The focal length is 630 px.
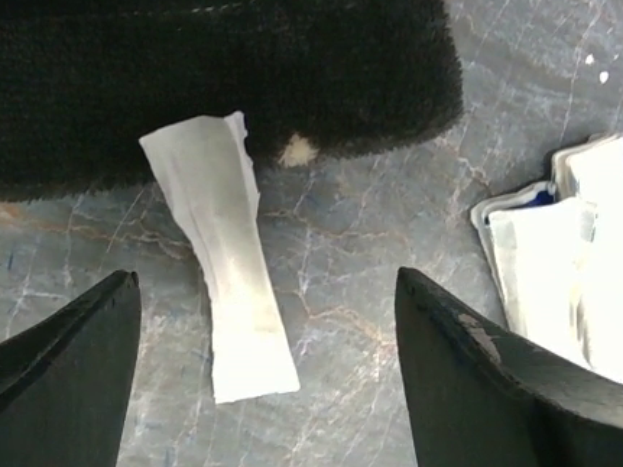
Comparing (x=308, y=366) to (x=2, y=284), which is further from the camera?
(x=308, y=366)

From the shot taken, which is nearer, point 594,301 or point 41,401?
point 41,401

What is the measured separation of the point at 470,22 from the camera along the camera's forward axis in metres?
0.164

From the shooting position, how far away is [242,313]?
0.522 feet

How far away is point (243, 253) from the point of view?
5.95 inches

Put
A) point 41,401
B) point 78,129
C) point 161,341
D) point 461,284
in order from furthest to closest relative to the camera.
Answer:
point 461,284
point 161,341
point 78,129
point 41,401

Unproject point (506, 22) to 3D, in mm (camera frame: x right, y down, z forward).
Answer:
(52, -56, 167)

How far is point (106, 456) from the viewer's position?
0.116 m

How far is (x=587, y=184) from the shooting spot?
0.178 metres

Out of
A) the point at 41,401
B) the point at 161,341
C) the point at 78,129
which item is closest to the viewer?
the point at 41,401

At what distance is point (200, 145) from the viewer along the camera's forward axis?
0.139m

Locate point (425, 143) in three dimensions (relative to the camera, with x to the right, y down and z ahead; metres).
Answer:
(0.031, -0.024, 0.171)

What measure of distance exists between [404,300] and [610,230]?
0.087m

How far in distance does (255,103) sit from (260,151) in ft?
0.039

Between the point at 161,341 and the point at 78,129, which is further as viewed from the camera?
the point at 161,341

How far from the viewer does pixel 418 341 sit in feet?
0.411

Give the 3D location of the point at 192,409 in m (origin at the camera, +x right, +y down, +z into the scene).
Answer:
(-0.033, 0.049, 0.175)

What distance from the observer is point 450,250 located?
0.184 m

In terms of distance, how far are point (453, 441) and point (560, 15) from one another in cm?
12.3

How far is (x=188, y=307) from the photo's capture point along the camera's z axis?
0.539 ft

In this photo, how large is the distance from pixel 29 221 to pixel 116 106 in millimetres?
36

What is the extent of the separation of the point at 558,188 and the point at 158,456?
136 mm

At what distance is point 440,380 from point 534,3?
0.362ft
